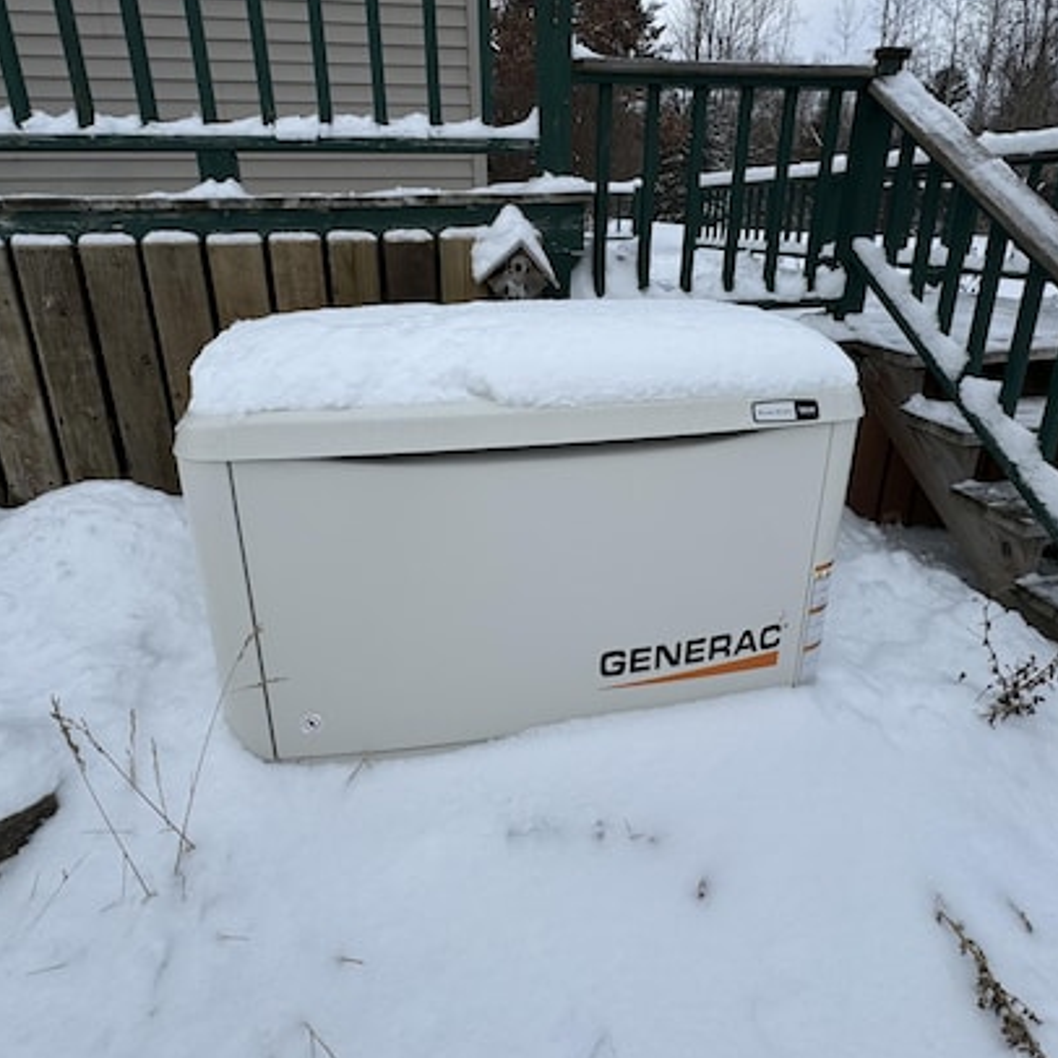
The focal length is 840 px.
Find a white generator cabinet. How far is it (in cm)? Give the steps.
Location: (509, 512)
Endpoints: (201, 553), (848, 465)
Apparent size = sqrt((848 - 201)**2 + (553 - 465)**2) = 653 px
Real size ~ 107.9 cm
Depth = focal length * real size / apparent size = 840 * 107.9 / 653 = 138.8 cm
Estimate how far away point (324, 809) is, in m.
1.427
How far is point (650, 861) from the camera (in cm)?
137.2
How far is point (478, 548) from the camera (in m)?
1.382
